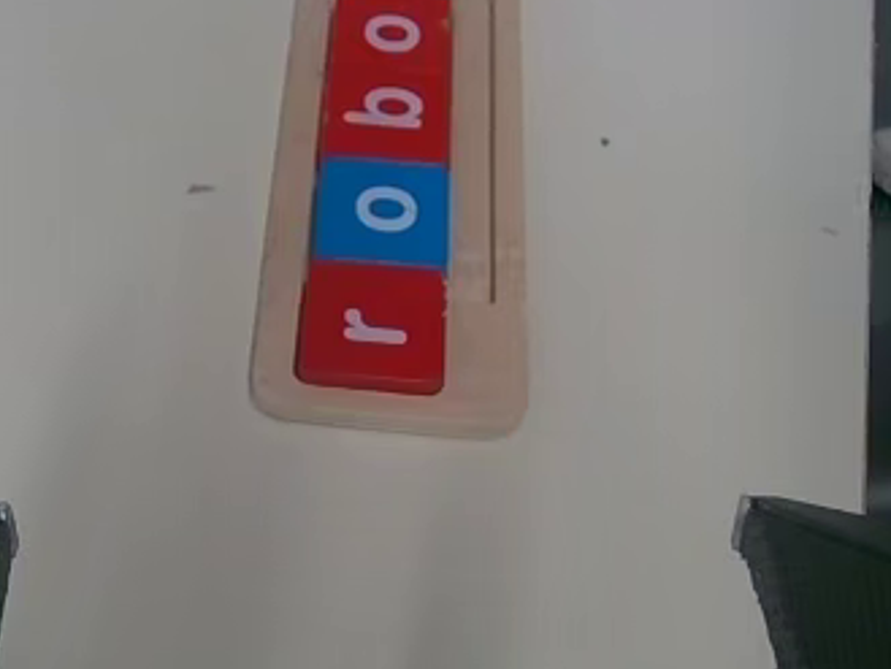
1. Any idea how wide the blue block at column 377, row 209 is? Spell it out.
Thirty-two millimetres
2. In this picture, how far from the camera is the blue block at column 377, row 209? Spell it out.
Two hundred sixty millimetres
